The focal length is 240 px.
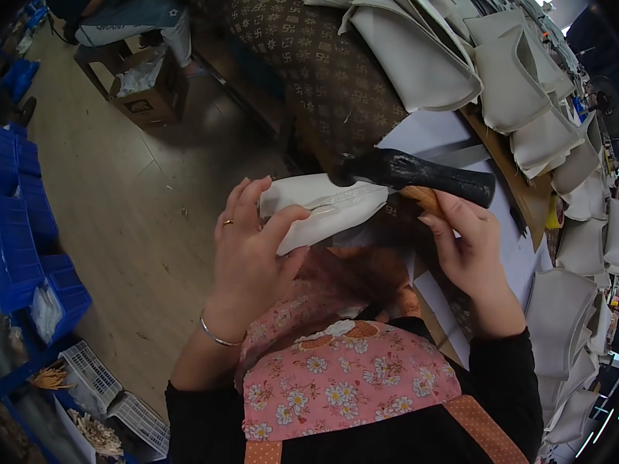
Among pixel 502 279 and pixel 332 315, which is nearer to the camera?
pixel 502 279

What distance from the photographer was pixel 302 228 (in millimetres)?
263

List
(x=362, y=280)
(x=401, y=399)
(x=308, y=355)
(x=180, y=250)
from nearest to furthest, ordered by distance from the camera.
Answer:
1. (x=401, y=399)
2. (x=308, y=355)
3. (x=362, y=280)
4. (x=180, y=250)

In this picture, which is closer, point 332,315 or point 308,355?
point 308,355

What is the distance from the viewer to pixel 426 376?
0.646 feet

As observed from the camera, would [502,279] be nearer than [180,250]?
Yes

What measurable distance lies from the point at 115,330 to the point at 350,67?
1540 mm

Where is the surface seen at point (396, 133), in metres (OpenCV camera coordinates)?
(0.131, -0.148, 0.320)

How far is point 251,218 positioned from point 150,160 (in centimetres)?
104.5

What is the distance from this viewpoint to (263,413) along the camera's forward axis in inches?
6.92

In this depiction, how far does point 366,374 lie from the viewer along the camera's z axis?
0.697ft

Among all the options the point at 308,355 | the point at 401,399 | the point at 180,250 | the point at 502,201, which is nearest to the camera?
the point at 401,399

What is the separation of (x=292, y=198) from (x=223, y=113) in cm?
97.0

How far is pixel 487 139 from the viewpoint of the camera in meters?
0.330

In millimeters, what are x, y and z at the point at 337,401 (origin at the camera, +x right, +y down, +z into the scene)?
(27, 162, 184)

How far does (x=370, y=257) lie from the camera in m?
0.593

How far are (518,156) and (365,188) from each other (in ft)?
1.130

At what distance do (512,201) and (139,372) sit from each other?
178.3cm

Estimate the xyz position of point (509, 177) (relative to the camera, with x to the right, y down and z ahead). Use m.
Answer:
(0.391, -0.108, 0.334)

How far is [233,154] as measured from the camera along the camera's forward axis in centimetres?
99.6

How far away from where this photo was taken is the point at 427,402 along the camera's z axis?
17.1 cm

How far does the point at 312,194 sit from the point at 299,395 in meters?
0.214

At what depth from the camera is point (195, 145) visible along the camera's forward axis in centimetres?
96.3
